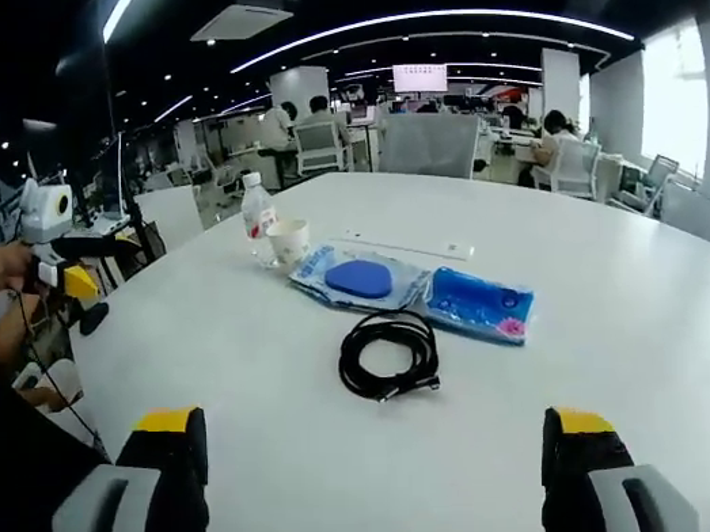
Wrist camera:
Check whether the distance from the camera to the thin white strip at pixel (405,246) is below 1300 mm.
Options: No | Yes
Yes
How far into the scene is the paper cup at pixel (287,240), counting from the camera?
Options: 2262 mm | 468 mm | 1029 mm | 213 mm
468 mm
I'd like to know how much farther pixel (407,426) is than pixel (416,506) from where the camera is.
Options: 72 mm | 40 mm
72 mm
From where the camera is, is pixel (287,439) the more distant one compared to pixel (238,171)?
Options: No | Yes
No
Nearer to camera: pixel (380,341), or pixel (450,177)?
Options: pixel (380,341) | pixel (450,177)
pixel (380,341)
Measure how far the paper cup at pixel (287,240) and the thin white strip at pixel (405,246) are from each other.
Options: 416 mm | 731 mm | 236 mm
236 mm
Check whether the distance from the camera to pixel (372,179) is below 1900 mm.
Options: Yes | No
Yes
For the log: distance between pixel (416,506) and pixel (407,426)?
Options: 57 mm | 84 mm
84 mm
